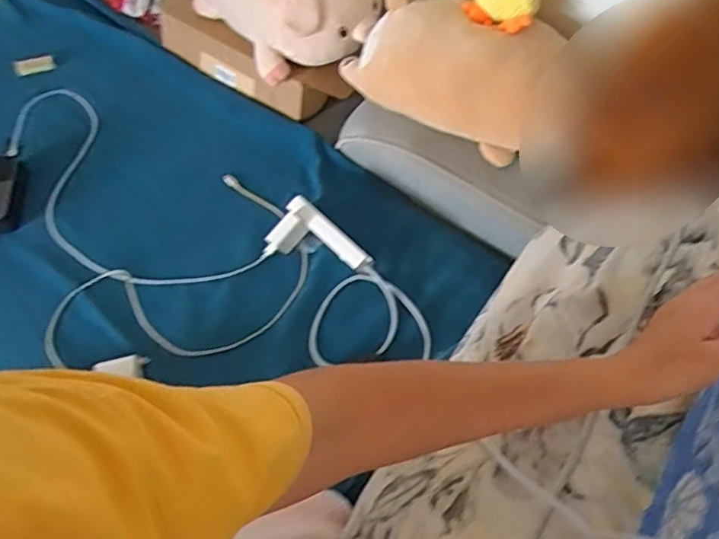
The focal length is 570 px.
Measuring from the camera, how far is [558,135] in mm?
844

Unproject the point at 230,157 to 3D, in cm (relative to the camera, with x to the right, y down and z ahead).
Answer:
(-24.5, -22.0, 113.1)

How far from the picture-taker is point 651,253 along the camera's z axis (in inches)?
23.47

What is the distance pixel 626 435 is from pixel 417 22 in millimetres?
669

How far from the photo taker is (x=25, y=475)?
0.669 ft

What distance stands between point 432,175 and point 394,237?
5.57 inches

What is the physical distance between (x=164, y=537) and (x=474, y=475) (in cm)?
46.3

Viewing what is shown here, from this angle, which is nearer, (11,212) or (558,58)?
(558,58)

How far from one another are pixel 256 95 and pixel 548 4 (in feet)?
1.961

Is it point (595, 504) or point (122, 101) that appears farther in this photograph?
point (122, 101)

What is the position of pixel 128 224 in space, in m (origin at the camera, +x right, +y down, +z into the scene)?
(-0.429, -0.088, 1.136)

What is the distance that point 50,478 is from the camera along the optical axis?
0.209 metres

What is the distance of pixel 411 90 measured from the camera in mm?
892

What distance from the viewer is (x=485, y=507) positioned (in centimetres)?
61.3

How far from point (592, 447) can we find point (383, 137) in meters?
0.632

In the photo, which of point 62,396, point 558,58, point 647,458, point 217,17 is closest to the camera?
point 62,396

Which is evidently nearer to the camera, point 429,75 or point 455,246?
point 429,75

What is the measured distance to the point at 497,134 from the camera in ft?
2.928

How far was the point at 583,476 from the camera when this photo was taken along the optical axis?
57.5 centimetres

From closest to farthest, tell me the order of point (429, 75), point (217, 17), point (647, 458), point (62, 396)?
point (62, 396)
point (647, 458)
point (429, 75)
point (217, 17)

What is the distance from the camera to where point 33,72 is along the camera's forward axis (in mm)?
1322

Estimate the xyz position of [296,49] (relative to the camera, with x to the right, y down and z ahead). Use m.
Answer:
(-0.110, -0.398, 1.028)

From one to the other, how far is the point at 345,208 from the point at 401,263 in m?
0.152
